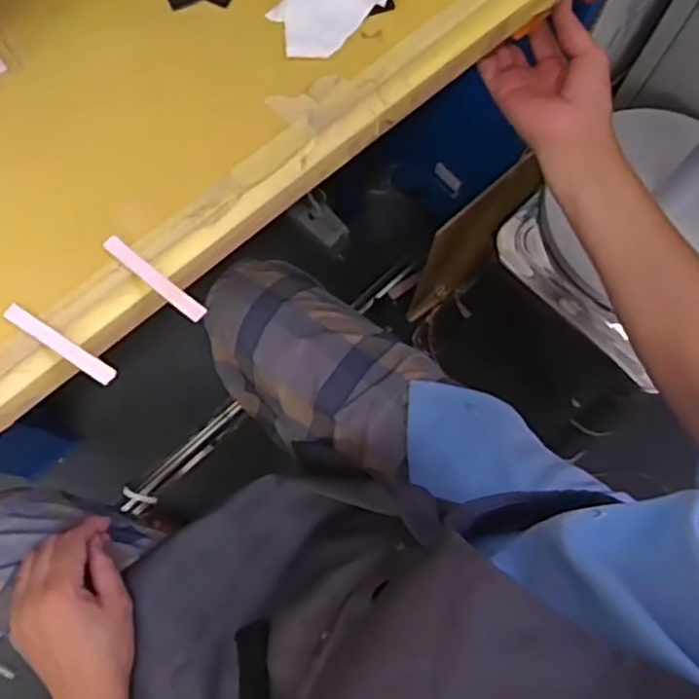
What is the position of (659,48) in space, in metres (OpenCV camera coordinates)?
(0.401, -0.390, 0.855)

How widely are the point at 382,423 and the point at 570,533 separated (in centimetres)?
30.1

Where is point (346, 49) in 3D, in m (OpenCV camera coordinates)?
(-0.002, -0.206, 0.453)

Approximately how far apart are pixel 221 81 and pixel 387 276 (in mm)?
833

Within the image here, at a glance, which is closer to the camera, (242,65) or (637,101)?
(242,65)

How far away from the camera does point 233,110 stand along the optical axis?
0.457m

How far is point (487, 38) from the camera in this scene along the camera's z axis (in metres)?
0.490

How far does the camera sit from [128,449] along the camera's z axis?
1185 mm

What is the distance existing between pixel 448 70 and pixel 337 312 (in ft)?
0.882

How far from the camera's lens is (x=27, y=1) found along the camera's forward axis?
462mm

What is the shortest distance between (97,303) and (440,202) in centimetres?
90.5

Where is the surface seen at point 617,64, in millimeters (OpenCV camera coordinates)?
(368, -391, 907)

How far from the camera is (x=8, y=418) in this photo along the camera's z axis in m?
0.409

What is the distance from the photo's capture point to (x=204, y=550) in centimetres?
61.8

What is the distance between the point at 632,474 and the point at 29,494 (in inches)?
40.26

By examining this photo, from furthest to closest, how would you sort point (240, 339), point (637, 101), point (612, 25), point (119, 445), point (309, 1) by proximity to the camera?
point (119, 445) → point (637, 101) → point (612, 25) → point (240, 339) → point (309, 1)

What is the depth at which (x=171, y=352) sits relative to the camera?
3.885 ft

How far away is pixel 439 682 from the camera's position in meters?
0.274

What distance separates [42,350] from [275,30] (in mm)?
266

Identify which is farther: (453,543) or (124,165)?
(124,165)

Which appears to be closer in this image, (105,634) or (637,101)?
(105,634)

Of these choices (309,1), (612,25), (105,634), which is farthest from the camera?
(612,25)

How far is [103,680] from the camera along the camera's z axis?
0.519 m
